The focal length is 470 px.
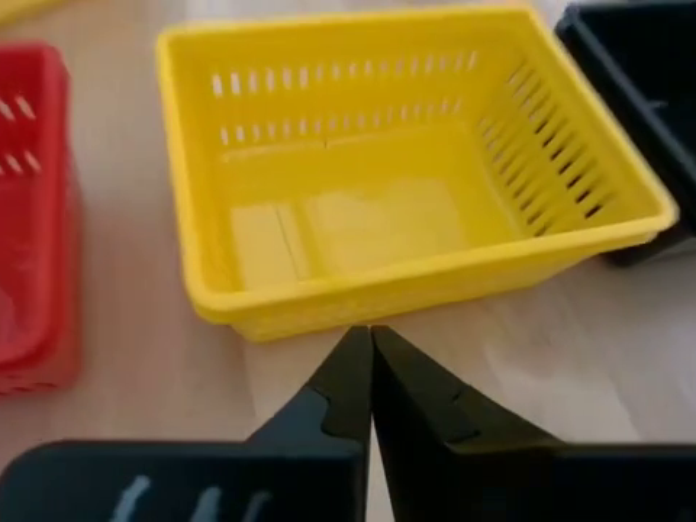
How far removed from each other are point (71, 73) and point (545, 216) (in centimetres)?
23.2

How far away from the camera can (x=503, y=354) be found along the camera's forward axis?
0.617ft

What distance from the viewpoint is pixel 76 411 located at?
15.4 centimetres

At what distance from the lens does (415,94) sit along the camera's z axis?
0.687 feet

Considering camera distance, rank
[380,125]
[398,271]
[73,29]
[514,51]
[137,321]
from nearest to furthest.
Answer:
[398,271] → [137,321] → [514,51] → [380,125] → [73,29]

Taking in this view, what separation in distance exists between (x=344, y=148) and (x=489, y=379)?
0.116 m

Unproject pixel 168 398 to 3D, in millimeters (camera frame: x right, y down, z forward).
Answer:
(-62, 47, 161)

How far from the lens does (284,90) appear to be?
0.621 ft

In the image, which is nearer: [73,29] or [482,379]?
[482,379]

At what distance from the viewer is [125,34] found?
0.250m

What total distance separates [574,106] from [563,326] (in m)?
0.086

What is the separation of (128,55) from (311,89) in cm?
11.8

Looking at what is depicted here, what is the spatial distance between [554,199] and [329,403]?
0.151m

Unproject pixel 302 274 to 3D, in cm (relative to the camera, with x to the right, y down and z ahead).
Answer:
(-1.8, 0.5, 18.8)

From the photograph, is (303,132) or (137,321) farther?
(303,132)

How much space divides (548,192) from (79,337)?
18.4 centimetres

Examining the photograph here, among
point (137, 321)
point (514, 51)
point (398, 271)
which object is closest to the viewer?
point (398, 271)

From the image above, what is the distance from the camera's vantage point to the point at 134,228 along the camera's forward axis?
0.192 m

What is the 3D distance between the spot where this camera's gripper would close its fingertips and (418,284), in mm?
36

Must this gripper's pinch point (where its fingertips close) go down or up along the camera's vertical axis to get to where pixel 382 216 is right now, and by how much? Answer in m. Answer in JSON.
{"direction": "up", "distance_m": 0.038}

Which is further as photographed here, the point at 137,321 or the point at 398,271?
the point at 137,321

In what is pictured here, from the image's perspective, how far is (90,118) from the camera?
0.715ft

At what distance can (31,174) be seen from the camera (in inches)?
7.29

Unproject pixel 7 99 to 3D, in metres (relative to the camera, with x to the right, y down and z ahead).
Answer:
(-0.119, -0.057, 0.159)

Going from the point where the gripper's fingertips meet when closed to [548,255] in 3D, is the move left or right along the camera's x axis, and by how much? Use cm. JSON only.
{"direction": "right", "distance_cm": 5.4}

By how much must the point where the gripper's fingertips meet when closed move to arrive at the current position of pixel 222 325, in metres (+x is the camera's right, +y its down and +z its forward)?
(-0.052, 0.005, 0.068)

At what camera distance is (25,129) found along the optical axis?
17.0 cm
